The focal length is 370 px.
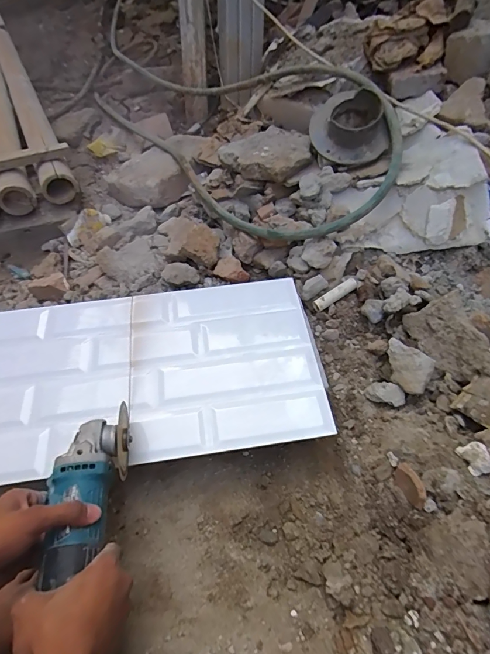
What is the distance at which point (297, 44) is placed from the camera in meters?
0.987

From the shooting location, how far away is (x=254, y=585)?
1.652ft

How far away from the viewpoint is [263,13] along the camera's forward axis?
1.062 meters

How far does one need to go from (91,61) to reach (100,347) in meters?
1.477

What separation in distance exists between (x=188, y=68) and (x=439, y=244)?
98.1 cm

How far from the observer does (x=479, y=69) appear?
0.744 meters

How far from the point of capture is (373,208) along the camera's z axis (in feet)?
2.276

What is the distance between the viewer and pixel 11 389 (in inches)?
22.42

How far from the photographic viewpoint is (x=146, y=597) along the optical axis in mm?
492

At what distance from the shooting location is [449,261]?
2.288 feet

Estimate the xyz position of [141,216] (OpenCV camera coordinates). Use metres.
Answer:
(-0.245, -0.262, 0.875)

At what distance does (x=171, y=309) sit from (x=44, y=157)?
51.4cm

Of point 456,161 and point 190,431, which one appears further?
point 456,161

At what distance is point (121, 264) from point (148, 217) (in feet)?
0.518

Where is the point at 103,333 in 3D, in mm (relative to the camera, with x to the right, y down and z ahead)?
(-240, 10, 627)

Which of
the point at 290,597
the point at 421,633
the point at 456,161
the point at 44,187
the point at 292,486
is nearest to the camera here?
the point at 421,633

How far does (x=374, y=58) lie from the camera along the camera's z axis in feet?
2.676

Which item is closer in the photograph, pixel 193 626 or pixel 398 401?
pixel 193 626

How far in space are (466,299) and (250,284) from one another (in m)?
0.404

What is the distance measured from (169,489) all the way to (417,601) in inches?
14.28

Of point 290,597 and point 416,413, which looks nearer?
point 290,597

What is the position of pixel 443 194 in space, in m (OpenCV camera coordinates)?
(0.354, -0.236, 0.661)

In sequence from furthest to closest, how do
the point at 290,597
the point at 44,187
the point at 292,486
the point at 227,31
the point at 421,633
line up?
the point at 227,31 → the point at 44,187 → the point at 292,486 → the point at 290,597 → the point at 421,633
